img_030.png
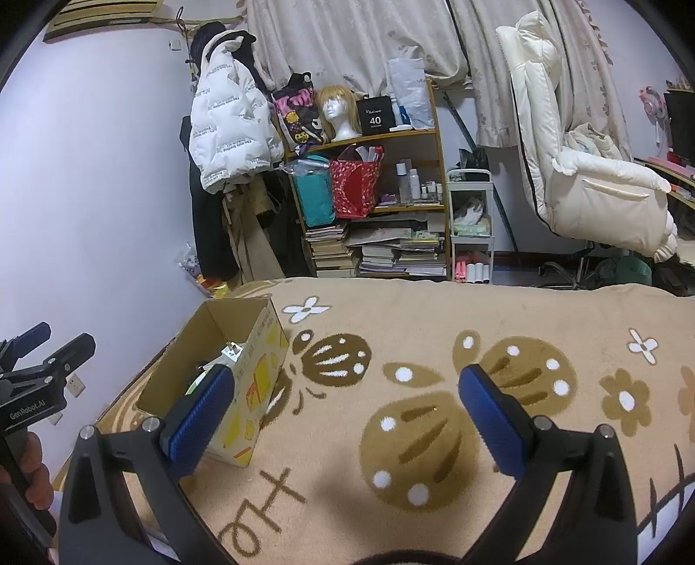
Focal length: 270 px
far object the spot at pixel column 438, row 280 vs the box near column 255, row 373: The spot at pixel column 438, row 280.
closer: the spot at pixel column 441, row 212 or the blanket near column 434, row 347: The blanket near column 434, row 347.
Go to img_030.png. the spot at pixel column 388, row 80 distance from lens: 35.7 inches.
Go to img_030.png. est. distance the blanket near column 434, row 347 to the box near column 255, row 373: 10.9 inches.
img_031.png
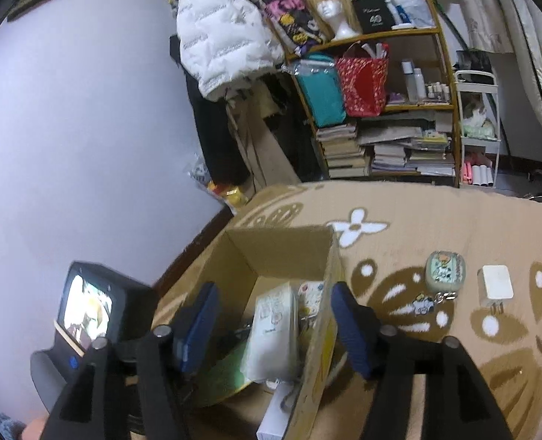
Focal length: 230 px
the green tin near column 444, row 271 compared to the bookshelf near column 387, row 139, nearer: The green tin.
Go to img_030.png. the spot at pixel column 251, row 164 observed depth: 34.7 inches.
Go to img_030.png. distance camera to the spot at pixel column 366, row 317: 20.2 inches.
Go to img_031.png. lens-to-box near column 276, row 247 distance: 11.4 inches.
